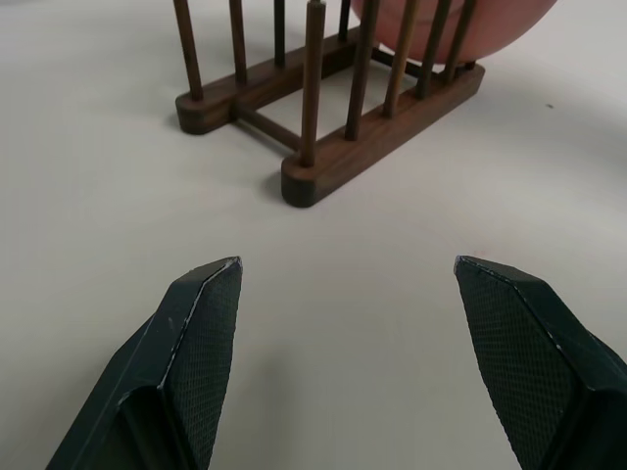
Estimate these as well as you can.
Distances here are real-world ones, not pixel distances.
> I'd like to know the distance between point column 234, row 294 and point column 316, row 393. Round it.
0.05 m.
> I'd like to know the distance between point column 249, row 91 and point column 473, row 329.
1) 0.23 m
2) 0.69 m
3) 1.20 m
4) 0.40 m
1) 0.23 m
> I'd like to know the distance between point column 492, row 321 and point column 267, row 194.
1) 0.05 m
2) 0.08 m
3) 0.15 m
3) 0.15 m
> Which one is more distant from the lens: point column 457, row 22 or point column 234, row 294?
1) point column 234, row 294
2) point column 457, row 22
2) point column 457, row 22
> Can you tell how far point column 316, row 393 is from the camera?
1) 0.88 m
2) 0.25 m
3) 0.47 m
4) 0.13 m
4) 0.13 m
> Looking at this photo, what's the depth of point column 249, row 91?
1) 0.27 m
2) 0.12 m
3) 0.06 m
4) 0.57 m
1) 0.27 m
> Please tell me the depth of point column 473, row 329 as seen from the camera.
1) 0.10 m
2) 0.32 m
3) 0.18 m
1) 0.10 m
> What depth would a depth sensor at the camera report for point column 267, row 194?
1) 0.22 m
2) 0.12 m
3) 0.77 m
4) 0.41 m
1) 0.22 m
